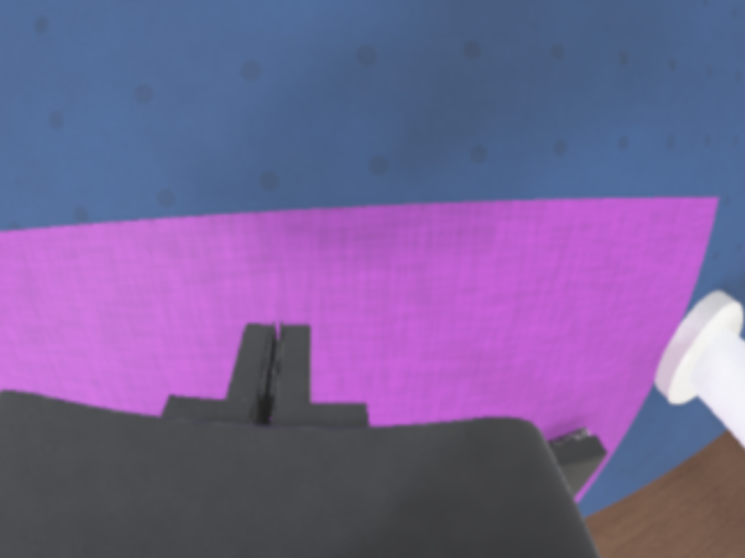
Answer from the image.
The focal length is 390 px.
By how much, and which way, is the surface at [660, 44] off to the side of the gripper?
Roughly 16.9 cm to the right.
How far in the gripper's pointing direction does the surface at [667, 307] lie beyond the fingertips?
6.4 cm along the approach axis.
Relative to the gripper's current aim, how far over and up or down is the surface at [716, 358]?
The offset is 27.4 cm to the right and 7.3 cm down.
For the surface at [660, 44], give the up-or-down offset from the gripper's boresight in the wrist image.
Offset is 10.0 cm up.
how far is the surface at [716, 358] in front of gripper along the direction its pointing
3.3 cm along the approach axis.
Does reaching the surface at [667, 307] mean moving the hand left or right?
Hmm, right.
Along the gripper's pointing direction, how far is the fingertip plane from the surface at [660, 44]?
Something like 6.3 cm.
